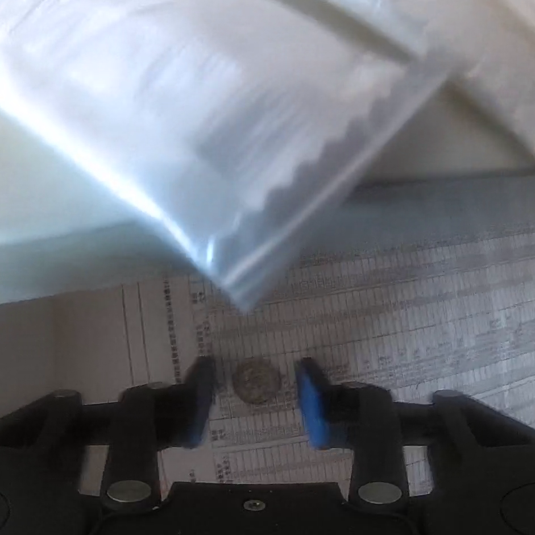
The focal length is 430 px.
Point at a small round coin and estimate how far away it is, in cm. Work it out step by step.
Location: (256, 379)
Endpoints: (232, 380), (280, 380)
Size in the image = 280 - 232 = 48 px
Real size ~ 2.1 cm
Distance = focal length * real size / size in the image = 430 * 2.1 / 48 = 18.8 cm
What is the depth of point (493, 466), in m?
0.062
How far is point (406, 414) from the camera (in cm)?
9.4
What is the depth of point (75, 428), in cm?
8.4
